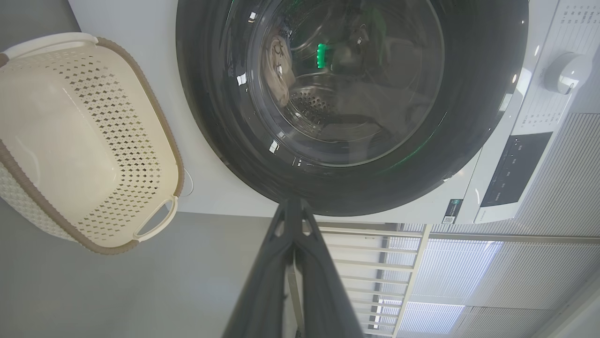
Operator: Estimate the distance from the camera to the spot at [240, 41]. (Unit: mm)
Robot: Approximately 330 millimetres.
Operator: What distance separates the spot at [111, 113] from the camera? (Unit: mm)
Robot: I'd estimate 407 millimetres.
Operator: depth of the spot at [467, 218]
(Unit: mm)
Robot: Maybe 430 millimetres.
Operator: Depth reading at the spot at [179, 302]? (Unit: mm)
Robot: 648 millimetres from the camera.
